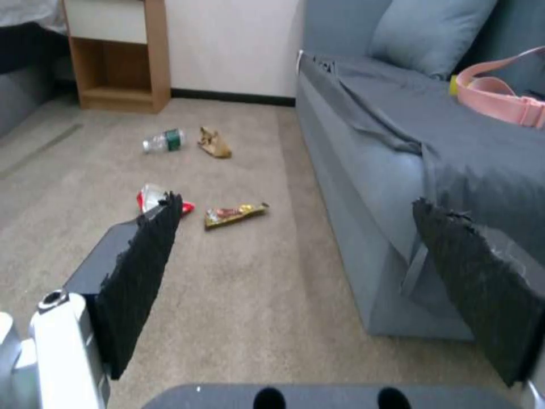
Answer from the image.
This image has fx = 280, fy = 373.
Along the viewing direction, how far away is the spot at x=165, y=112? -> 156.3 centimeters
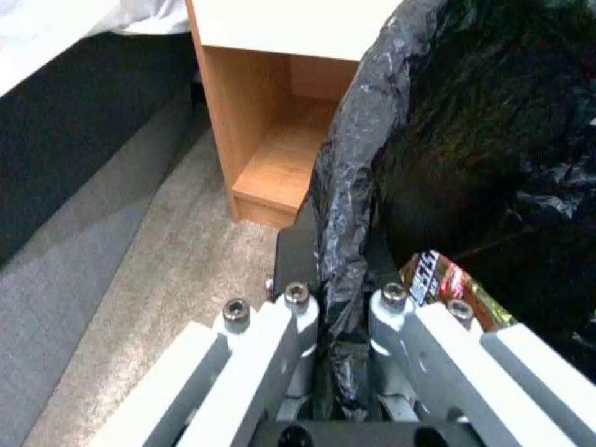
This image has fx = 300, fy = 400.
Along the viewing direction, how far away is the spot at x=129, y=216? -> 59.6 centimeters
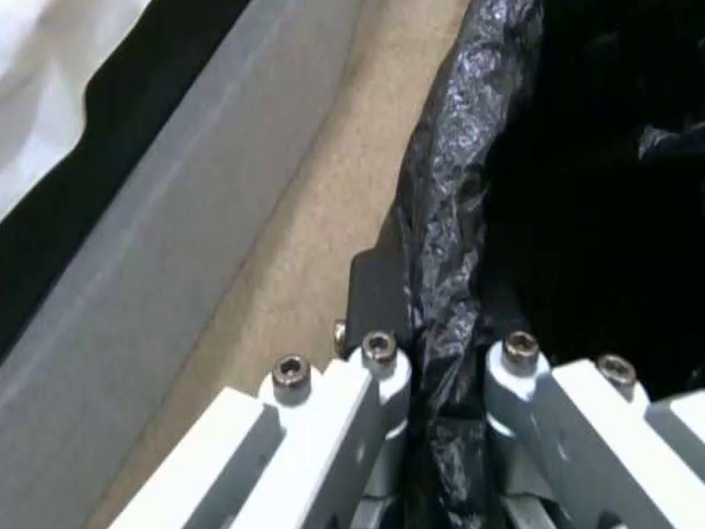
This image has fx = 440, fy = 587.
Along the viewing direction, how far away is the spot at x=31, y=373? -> 33.8 centimeters
